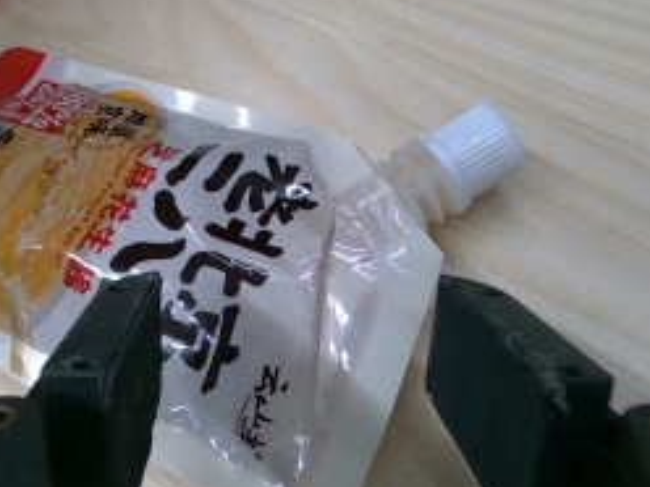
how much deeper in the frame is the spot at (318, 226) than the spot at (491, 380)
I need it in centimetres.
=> 4.8 centimetres.
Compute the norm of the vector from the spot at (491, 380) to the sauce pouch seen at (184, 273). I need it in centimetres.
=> 6.8 centimetres.
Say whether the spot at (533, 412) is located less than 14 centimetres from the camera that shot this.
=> Yes.
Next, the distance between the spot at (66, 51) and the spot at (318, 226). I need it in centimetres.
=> 12.0 centimetres.
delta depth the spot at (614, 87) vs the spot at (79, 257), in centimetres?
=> 2.5 centimetres.
